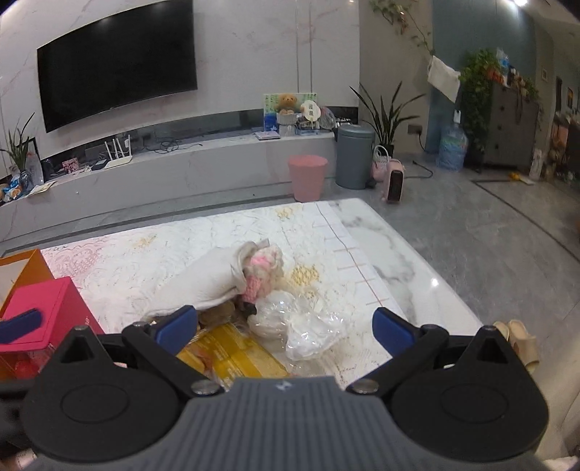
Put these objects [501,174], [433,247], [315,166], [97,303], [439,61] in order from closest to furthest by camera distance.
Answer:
1. [97,303]
2. [433,247]
3. [315,166]
4. [439,61]
5. [501,174]

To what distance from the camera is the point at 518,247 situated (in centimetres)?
109.5

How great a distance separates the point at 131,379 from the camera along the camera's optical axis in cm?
5.4

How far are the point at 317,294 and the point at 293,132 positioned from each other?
5.013 feet

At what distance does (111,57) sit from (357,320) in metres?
1.893

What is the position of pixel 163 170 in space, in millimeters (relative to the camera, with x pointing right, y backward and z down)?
(-762, -1505, -453)

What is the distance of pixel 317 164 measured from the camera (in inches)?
54.25

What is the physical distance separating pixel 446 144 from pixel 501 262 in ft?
4.650

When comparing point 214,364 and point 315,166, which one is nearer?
point 214,364

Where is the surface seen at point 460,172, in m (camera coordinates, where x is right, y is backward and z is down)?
(1.556, -2.031, -0.653)

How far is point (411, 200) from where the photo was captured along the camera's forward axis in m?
1.525

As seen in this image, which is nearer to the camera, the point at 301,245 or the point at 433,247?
the point at 301,245

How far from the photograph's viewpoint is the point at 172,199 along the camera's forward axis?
1615 millimetres

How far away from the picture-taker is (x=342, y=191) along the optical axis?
163.0 cm

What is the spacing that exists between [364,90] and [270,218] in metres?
1.709

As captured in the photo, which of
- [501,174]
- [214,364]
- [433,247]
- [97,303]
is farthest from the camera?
[501,174]

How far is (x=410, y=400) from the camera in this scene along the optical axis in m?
0.051

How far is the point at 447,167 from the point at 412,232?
131.9 cm

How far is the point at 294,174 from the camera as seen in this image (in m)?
1.417

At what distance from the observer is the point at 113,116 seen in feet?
4.599

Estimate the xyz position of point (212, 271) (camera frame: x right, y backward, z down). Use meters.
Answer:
(-0.066, -0.232, 0.024)

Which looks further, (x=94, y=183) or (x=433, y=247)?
(x=94, y=183)

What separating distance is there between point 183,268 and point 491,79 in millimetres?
2795
